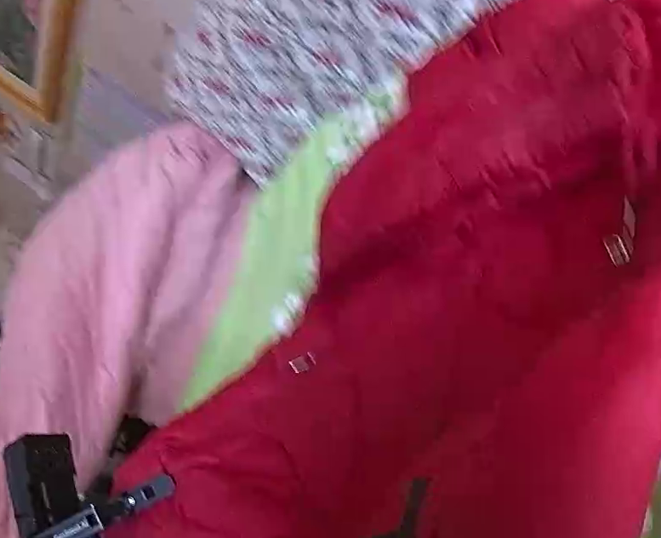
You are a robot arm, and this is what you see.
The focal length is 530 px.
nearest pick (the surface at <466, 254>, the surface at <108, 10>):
The surface at <466, 254>
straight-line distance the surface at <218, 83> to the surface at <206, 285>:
38.4 centimetres
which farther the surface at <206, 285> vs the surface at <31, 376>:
The surface at <206, 285>
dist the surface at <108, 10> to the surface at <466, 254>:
122.8 centimetres
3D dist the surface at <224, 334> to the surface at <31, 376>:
37.5 centimetres
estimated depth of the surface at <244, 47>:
77.8 centimetres
